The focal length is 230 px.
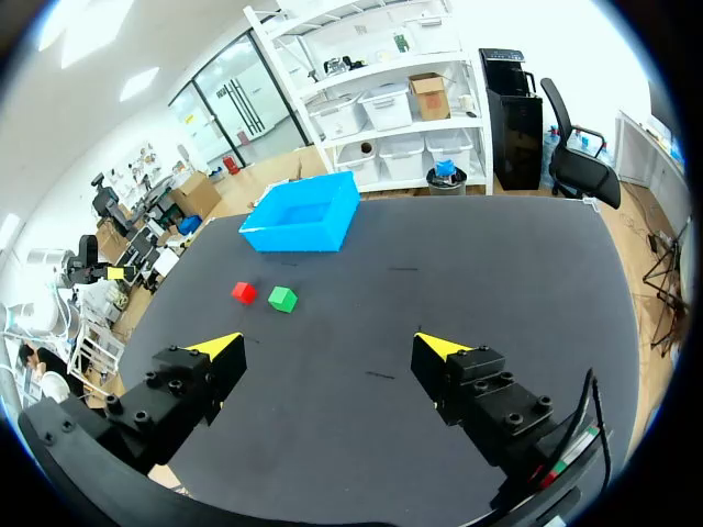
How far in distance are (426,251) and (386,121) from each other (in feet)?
3.75

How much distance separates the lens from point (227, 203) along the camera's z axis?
2.93 meters

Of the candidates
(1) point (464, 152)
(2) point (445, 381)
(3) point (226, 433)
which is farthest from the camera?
(1) point (464, 152)

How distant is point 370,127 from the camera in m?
1.30

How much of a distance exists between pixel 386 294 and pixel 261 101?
156.96 inches

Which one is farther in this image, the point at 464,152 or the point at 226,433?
the point at 464,152

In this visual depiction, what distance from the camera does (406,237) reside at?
0.38 metres

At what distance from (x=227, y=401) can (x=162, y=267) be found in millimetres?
2572

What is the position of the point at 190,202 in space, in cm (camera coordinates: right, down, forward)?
(-211.9, -77.7, 278.4)

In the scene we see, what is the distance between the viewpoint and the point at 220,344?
0.09 metres

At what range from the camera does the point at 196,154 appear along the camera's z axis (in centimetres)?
406.6

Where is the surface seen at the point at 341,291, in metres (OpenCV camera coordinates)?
(0.004, 0.054, 0.357)

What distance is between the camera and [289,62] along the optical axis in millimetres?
2342

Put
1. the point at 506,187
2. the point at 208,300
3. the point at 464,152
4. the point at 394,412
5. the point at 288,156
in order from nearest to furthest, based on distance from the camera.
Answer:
the point at 394,412 → the point at 208,300 → the point at 464,152 → the point at 506,187 → the point at 288,156

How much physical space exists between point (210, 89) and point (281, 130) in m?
1.72

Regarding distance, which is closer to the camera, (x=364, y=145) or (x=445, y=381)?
(x=445, y=381)

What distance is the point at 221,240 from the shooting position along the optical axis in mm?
644

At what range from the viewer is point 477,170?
1.28 meters

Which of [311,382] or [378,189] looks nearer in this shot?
[311,382]

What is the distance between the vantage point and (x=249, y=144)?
3.74 m

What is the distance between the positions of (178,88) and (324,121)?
14.063 ft

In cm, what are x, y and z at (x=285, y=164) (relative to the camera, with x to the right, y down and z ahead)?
(-76.3, -132.2, 307.5)

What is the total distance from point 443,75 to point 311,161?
1.93 metres
